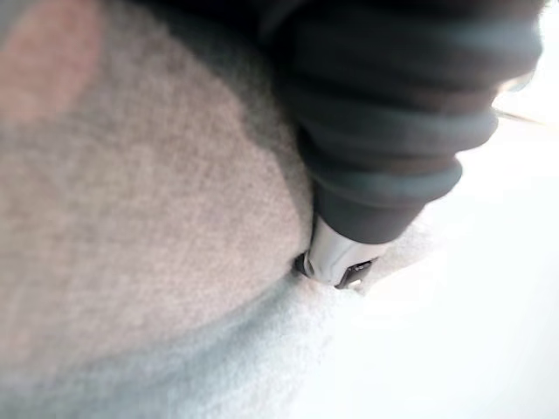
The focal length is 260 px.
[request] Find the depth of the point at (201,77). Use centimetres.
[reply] 6.8
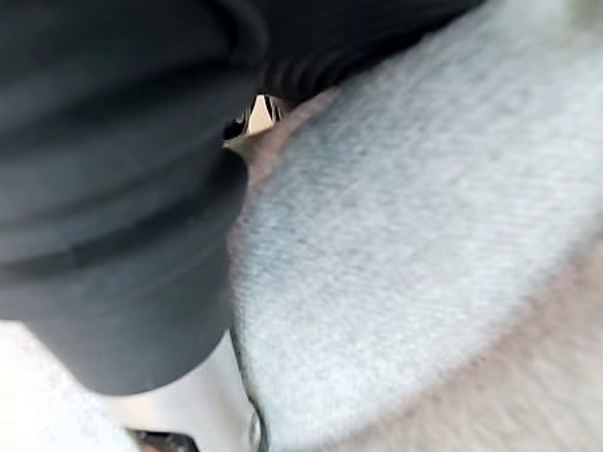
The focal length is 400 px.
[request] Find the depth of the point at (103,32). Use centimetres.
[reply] 9.3
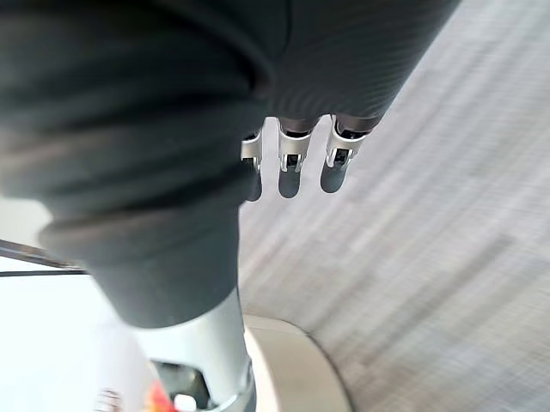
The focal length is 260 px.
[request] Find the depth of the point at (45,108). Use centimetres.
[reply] 3.9
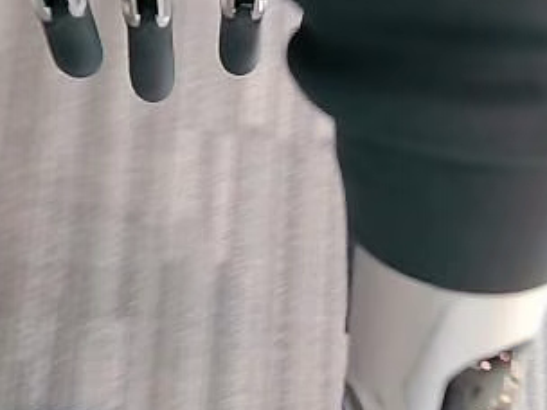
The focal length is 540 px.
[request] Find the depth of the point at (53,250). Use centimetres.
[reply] 54.3
